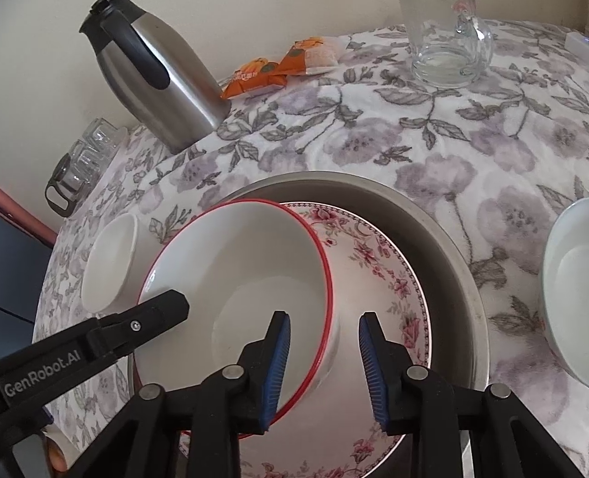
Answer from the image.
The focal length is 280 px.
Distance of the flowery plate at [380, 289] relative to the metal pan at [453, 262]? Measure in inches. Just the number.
1.8

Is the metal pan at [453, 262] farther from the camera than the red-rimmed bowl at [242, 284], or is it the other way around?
red-rimmed bowl

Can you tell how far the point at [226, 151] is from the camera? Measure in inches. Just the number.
12.9

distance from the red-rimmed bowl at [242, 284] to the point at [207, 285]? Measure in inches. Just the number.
0.9

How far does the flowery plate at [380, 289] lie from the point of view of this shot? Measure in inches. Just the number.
5.8

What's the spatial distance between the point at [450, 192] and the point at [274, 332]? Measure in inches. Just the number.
6.8

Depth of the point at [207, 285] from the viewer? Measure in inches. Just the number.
6.6

